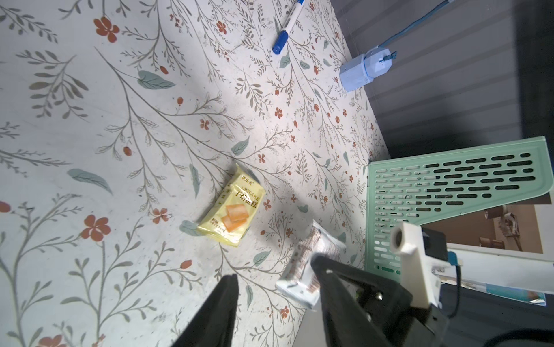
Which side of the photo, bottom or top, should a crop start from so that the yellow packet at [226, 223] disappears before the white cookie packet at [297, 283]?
Top.

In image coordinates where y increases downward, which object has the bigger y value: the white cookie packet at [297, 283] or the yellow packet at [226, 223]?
The white cookie packet.

